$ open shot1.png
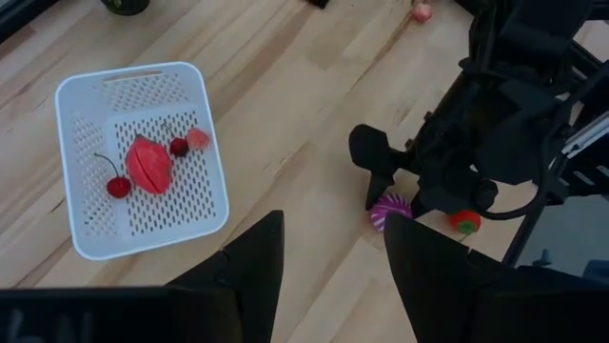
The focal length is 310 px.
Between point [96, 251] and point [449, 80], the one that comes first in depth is point [96, 251].
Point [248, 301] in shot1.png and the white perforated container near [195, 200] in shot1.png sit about thirty-five centimetres from each other.
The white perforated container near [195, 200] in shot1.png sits thirty-nine centimetres from the camera.
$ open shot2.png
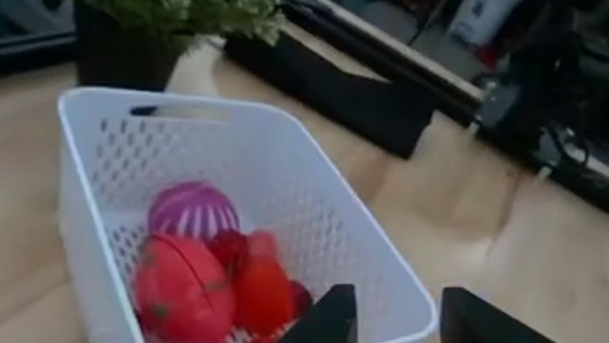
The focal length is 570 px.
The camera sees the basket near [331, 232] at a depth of thirty-four centimetres.
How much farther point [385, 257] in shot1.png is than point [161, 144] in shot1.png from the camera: six centimetres.
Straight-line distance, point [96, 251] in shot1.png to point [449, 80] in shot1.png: fifty-four centimetres.
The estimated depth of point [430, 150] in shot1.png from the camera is thirty-two centimetres.
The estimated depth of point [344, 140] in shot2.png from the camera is fifty-eight centimetres.
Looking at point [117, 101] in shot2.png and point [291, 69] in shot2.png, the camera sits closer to point [117, 101] in shot2.png.
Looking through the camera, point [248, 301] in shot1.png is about six centimetres away.
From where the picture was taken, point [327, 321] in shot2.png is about nine centimetres away.
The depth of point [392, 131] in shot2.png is sixty centimetres.
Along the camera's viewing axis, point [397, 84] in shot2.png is seventy-six centimetres out.
